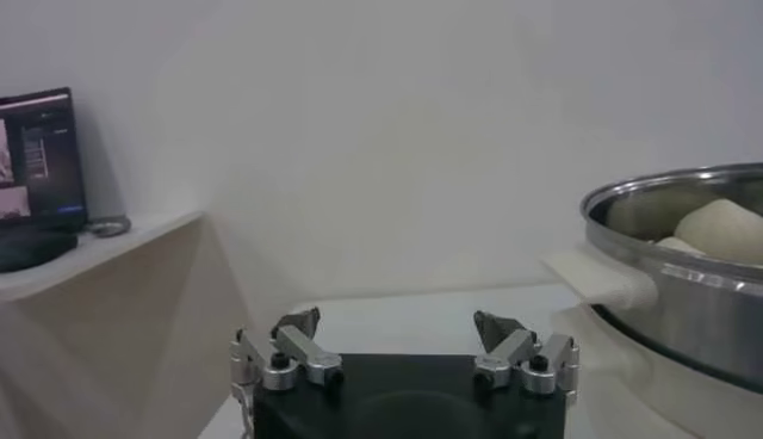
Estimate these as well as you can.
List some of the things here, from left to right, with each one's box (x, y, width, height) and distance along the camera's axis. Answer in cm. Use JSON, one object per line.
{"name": "black laptop", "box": [0, 88, 87, 183], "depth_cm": 76.8}
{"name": "small grey round object", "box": [87, 216, 44, 21], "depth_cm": 63.0}
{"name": "silver metal steamer pot", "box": [581, 163, 182, 231], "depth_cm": 22.3}
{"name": "white steamed bun", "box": [675, 199, 88, 66], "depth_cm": 35.8}

